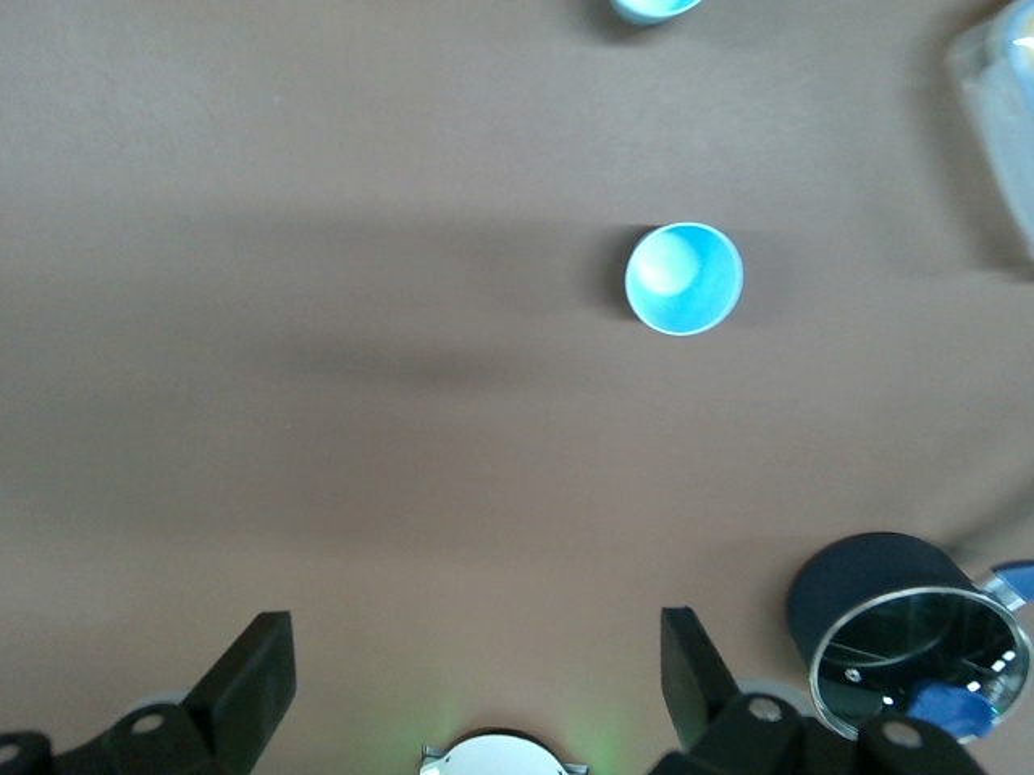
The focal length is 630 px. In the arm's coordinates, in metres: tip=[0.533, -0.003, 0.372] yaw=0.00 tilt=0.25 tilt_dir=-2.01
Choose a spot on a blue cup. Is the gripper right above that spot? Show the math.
Blue cup: pixel (684, 275)
Where the gripper would land: (550, 312)
Error right in the image ≈ 0.103 m
Error up in the image ≈ 0.032 m
Image right, in the arm's axes = (cos(yaw), sin(yaw)) = (cos(0.00), sin(0.00)) = (1.000, 0.000)
Image up, in the arm's axes = (-sin(yaw), cos(yaw)) = (0.000, 1.000)
Move = error right * image right + error up * image up = 0.103 * (1.000, 0.000) + 0.032 * (0.000, 1.000) = (0.103, 0.032) m
New position = tip + move = (0.533, -0.003) + (0.103, 0.032) = (0.636, 0.029) m
Length of the move = sqrt(0.103^2 + 0.032^2) = 0.108 m
Lined up (within 0.02 m)? 0.108 >= 0.02, so no
